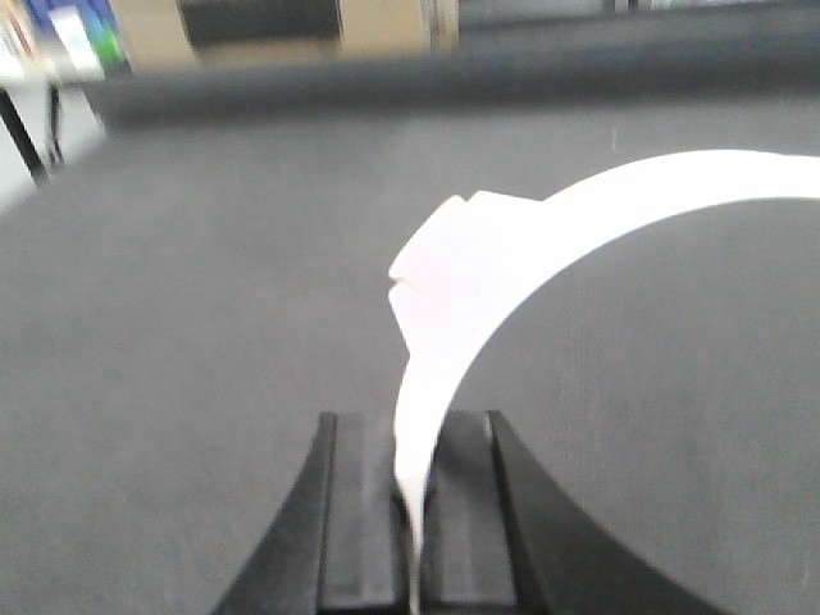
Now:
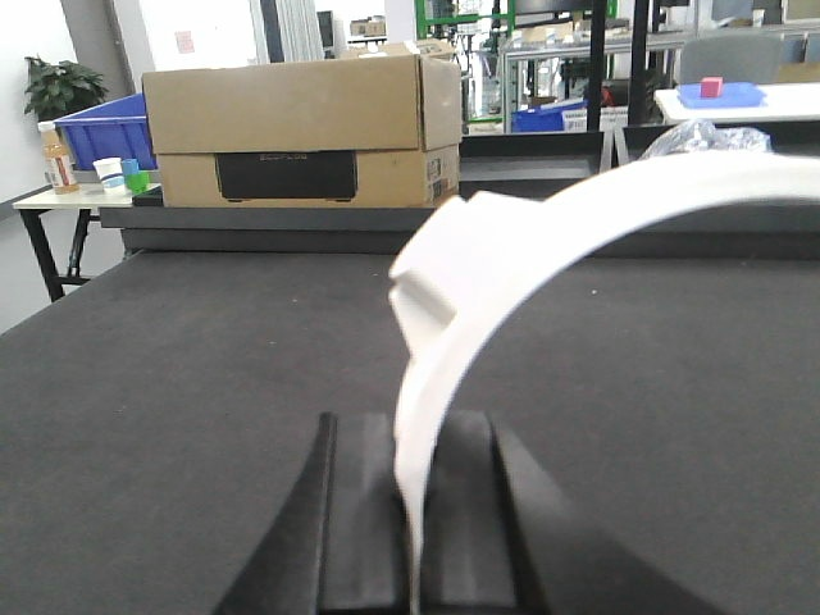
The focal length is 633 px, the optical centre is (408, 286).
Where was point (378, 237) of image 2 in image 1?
[372, 93]
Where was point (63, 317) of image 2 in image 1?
[34, 198]
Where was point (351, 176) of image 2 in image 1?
[335, 18]
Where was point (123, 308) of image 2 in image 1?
[98, 185]
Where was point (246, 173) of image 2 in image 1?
[217, 23]
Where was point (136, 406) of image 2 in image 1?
[120, 292]
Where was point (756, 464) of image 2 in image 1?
[802, 327]
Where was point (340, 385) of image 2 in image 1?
[339, 260]
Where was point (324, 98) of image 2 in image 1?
out of view
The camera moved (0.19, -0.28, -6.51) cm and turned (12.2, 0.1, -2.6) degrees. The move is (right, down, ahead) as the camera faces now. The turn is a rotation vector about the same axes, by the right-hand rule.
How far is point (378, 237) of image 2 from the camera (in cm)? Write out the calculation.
In image 1: (372, 93)
Lens distortion: small
With the camera's turn undone = (372, 93) rotated by (-12.2, -0.1, 2.6) degrees = (378, 232)
Parallax in y = 232 - 237 = -5 px, too small to triangulate
Depth by eye ≈ 97.6 cm
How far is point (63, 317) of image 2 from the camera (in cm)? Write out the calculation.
In image 1: (34, 198)
Lens distortion: small
With the camera's turn undone = (34, 198) rotated by (-12.2, -0.1, 2.6) degrees = (37, 317)
Parallax in x = 37 - 63 = -26 px
Pixels from centre = 37 - 408 = -371 px
Depth = (focal length × move right - pixels from centre × move ahead) / parallax = (633 × 0.19 - (-371) × (-6.51)) / (-26) = (120.27 - 2415.21) / (-26) = -2294.94 / (-26) = 88.3 cm
